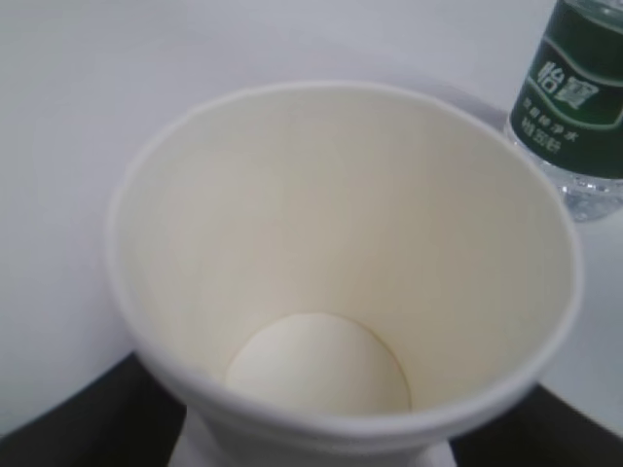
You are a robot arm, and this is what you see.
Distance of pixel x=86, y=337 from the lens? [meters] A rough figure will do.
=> 0.15 m
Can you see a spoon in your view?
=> No, there is no spoon.
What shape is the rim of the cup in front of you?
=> Round
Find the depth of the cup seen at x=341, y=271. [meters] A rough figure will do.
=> 0.14 m
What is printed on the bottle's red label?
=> The label is green, with white Chinese characters.
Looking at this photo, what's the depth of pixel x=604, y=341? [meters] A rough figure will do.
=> 0.16 m
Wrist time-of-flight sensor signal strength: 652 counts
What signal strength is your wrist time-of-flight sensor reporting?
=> My wrist time-of-flight sensor is reporting a signal strength of 652 counts.
